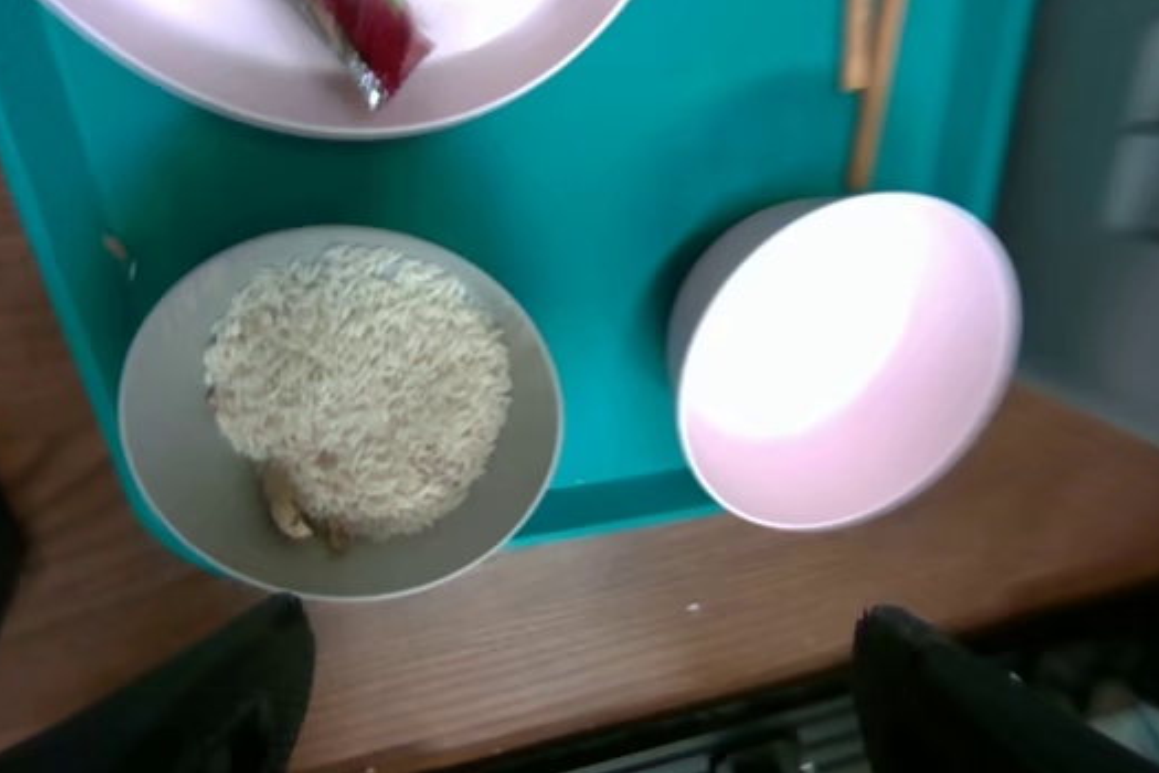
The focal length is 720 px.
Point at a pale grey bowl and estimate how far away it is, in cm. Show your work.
Pixel: (195, 478)
Edge pixels: (120, 414), (561, 414)
Apparent size = 561 − 120 = 441 px
True size ≈ 12.1 cm
Distance from the camera = focal length × true size / apparent size = 720 × 12.1 / 441 = 19.8 cm
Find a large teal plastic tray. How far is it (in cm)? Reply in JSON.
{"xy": [685, 131], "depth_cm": 23.2}
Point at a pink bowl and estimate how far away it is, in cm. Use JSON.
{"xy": [846, 321], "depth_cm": 26.1}
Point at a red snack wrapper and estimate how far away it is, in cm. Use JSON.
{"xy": [356, 14], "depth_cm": 16.8}
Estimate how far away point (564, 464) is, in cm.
27.8
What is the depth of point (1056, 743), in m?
0.06
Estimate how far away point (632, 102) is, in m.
0.23
